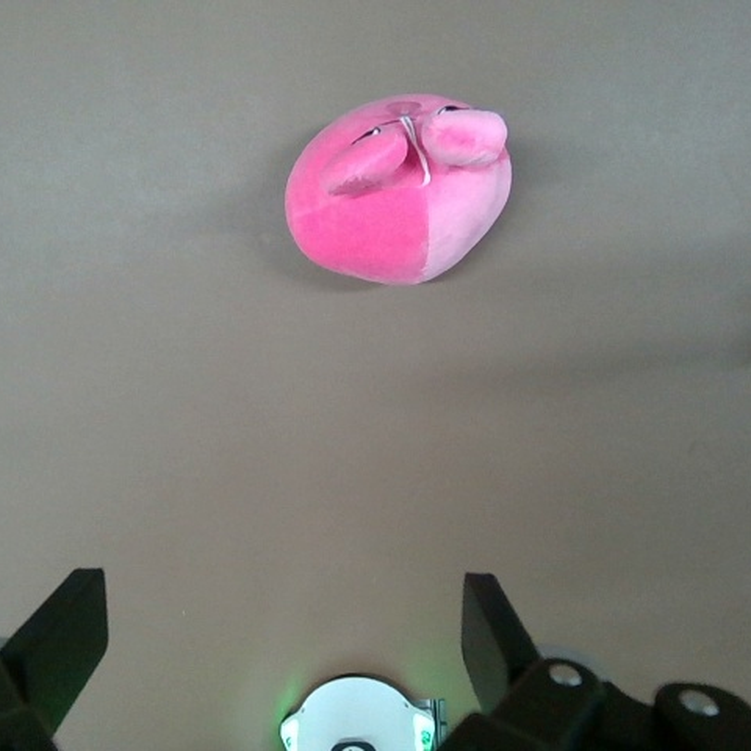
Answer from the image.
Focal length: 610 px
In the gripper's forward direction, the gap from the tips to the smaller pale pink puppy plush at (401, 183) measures 27 cm.
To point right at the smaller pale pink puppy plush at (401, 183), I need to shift 6 cm right and 18 cm up.
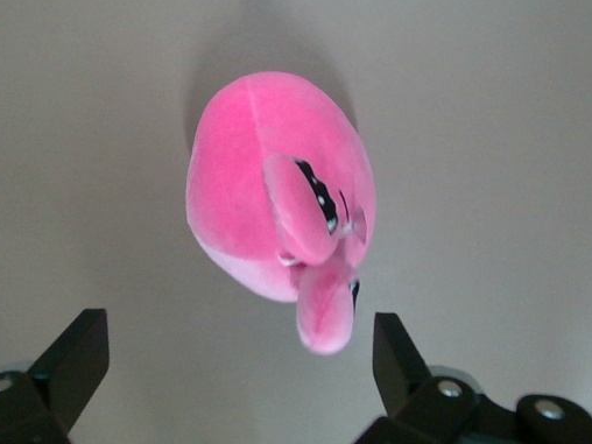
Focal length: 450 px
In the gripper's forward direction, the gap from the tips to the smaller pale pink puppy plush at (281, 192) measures 7 cm.
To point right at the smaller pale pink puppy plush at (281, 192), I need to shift 2 cm right and 4 cm up.
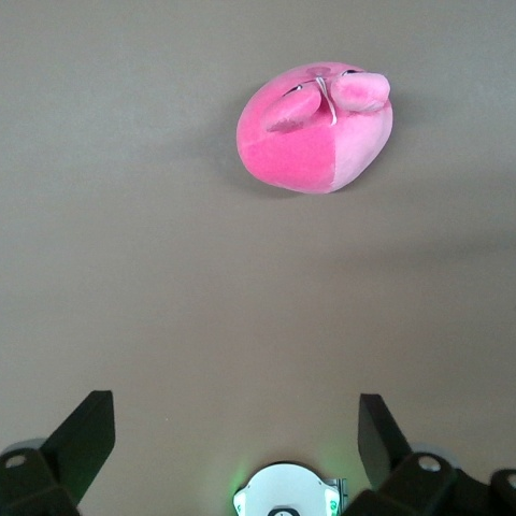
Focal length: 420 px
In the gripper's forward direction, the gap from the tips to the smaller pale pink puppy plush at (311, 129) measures 27 cm.
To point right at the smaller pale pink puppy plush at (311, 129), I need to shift 6 cm right and 17 cm up.
